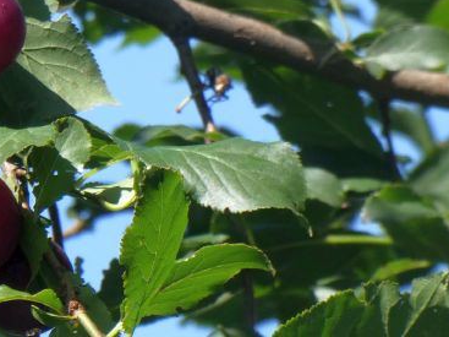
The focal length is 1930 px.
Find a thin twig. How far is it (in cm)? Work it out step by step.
Position in the image: (193, 81)
Endpoints: (179, 34), (208, 141)
Apparent size = sqrt((208 - 179)**2 + (141 - 34)**2) = 111 px
True size ~ 3.3 cm
Depth = focal length * true size / apparent size = 1930 * 3.3 / 111 = 57.4 cm
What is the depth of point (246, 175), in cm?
45.8
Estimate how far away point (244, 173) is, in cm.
45.8
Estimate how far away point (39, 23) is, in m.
0.495
